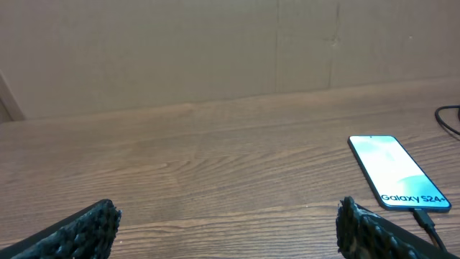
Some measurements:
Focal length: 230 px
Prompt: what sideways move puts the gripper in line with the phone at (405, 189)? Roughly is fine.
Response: 0.23 m right

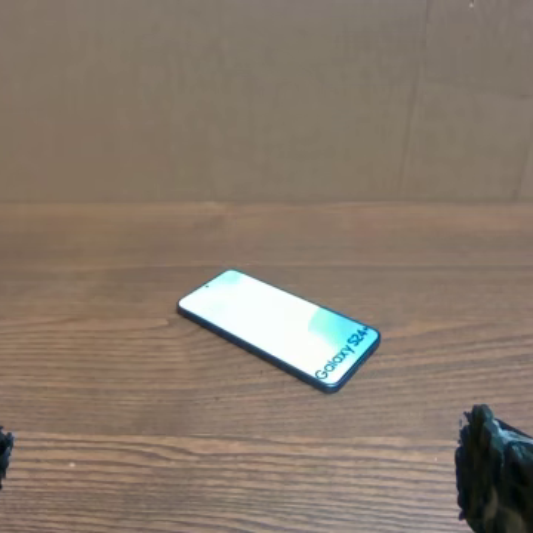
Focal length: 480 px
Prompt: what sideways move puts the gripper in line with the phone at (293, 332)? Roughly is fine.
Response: 0.04 m right

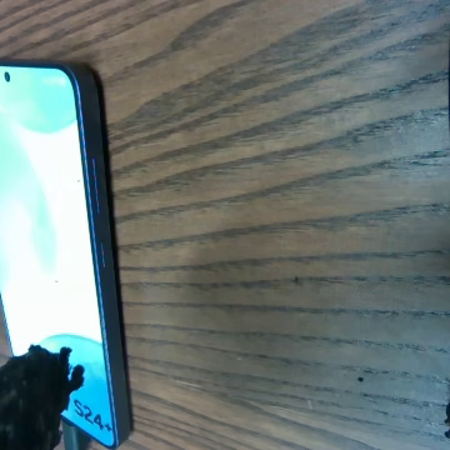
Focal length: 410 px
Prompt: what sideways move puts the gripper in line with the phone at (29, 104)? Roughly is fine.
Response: 0.08 m left

